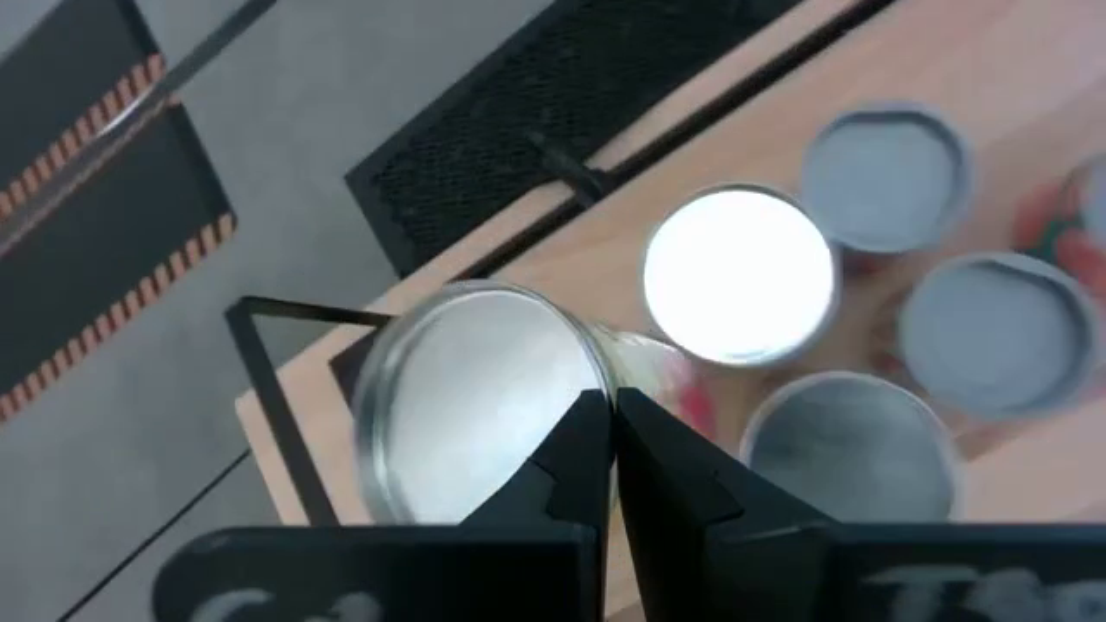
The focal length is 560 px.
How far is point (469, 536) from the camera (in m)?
0.035
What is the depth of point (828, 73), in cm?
29.5
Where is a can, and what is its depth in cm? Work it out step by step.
Location: (738, 261)
Opposite edges: (673, 213), (805, 345)
Apparent span = sqrt((805 - 673)**2 + (345 - 213)**2) = 187 px
Real span ~ 6.7 cm
Distance = focal length * real span / apparent span = 560 * 6.7 / 187 = 20.1 cm
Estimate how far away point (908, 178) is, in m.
0.232
